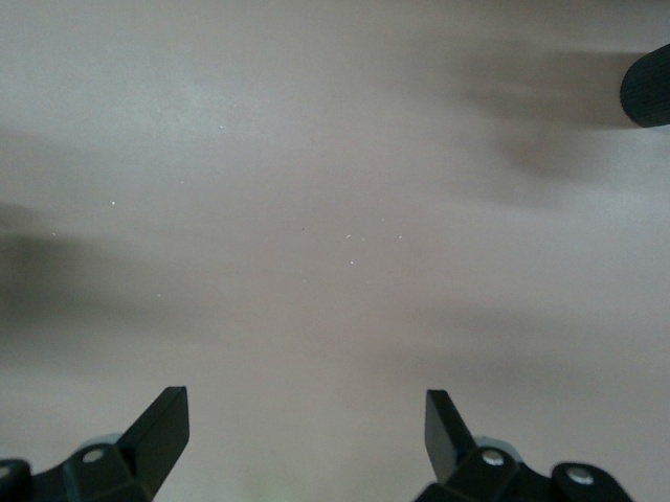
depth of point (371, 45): 21.1 inches
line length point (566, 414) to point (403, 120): 19.8 inches
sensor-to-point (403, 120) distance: 21.7 inches
